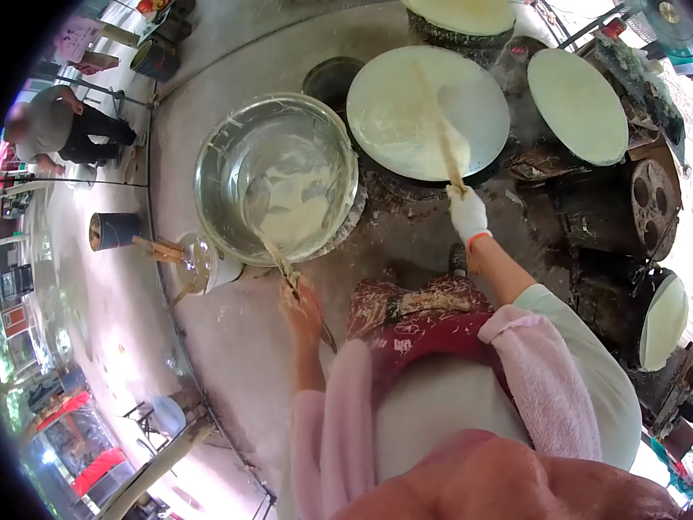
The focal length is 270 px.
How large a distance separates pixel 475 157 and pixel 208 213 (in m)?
0.760

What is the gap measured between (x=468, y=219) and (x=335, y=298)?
3.464 feet

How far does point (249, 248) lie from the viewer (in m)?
0.789

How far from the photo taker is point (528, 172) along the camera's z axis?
0.825m

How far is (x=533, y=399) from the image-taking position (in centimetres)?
14.5

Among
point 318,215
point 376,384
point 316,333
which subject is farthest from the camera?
point 318,215

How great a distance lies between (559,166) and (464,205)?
546 millimetres

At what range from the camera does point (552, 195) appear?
942mm

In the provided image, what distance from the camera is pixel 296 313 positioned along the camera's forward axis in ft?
1.342

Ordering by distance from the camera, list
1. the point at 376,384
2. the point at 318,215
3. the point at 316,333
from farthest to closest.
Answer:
the point at 318,215 → the point at 316,333 → the point at 376,384

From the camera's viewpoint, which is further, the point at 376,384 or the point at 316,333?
the point at 316,333

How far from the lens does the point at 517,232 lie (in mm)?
1233

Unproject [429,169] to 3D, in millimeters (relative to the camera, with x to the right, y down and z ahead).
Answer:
(177, -201, 542)

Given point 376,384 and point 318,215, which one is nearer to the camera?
point 376,384

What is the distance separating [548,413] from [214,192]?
956mm

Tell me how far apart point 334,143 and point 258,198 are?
469 mm

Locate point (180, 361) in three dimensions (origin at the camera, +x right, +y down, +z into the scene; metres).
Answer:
(-1.399, 0.784, 1.764)

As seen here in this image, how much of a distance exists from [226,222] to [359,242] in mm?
724

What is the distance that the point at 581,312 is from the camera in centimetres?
86.7

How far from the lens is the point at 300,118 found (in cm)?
78.8

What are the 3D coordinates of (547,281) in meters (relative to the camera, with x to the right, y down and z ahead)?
(1.159, 0.107, 1.222)

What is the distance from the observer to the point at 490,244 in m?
0.417
